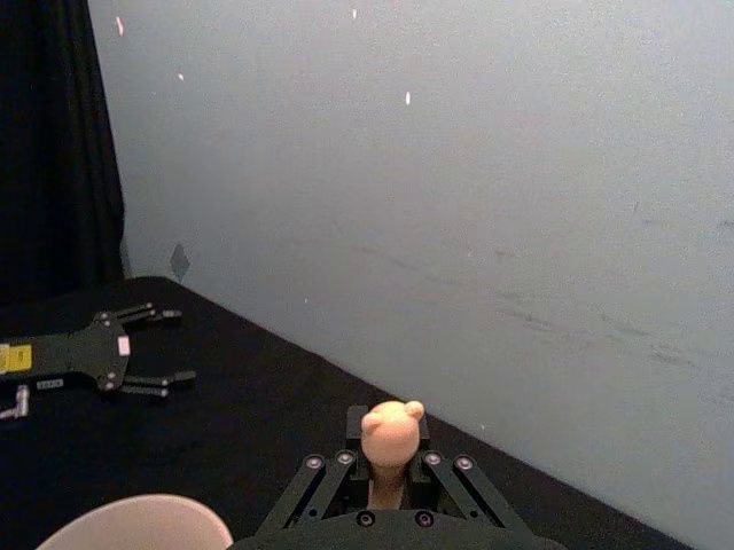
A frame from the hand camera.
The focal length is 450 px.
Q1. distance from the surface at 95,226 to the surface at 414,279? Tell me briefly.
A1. Around 740 millimeters.

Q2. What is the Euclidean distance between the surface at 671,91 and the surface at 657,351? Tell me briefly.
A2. approx 213 millimeters

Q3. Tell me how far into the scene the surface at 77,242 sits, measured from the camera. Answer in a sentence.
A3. The camera is 921 millimeters from the surface at 77,242.

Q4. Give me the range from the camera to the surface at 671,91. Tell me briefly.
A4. Approximately 338 millimeters.

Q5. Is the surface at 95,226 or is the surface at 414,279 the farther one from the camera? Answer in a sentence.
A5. That's the surface at 95,226.

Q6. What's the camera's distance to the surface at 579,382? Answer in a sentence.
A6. That's 437 millimeters.

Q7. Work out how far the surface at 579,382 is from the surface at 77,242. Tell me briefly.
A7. About 950 millimeters.

